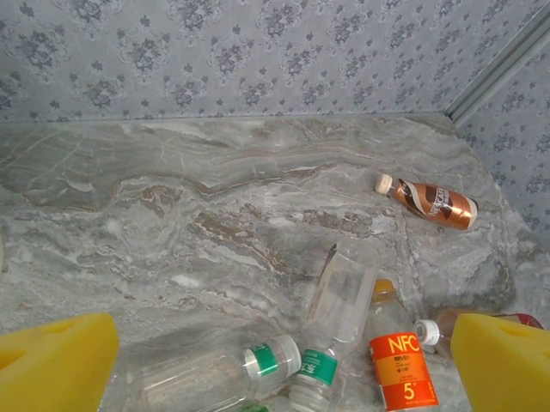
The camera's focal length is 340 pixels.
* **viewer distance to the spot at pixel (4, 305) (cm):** 33.0
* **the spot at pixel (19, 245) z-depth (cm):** 36.3
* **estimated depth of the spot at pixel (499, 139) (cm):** 76.0
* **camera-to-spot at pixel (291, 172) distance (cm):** 54.3
